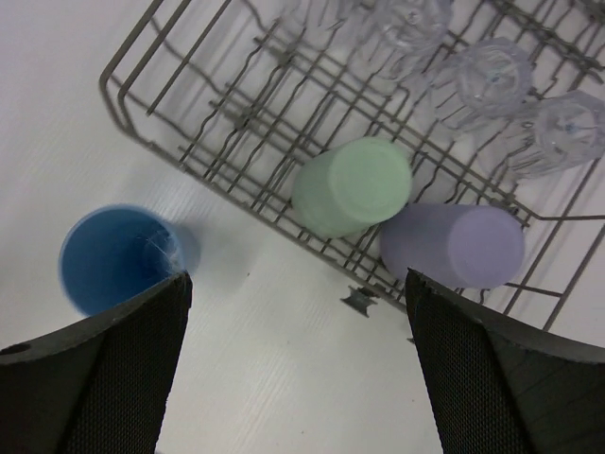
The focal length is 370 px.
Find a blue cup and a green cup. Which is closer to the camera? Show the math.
Blue cup: at (118, 258), depth ≈ 32.5 cm
Green cup: at (352, 185), depth ≈ 25.5 cm
Compare the depths: 25.5 < 32.5
Closer to the camera: green cup
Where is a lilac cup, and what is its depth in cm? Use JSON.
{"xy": [454, 244], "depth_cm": 26.4}
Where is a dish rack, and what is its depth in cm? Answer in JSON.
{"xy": [190, 142], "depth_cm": 38.1}
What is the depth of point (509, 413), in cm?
7.4
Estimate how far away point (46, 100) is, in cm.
37.6
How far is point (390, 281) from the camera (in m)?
0.40
